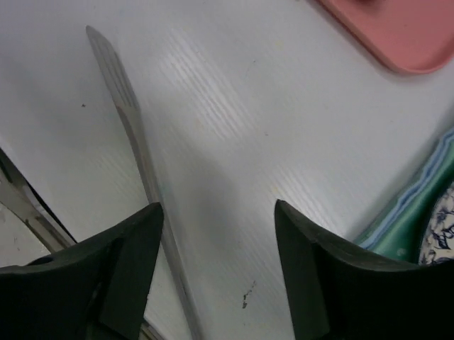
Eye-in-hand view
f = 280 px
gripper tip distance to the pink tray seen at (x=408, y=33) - 20.3 centimetres
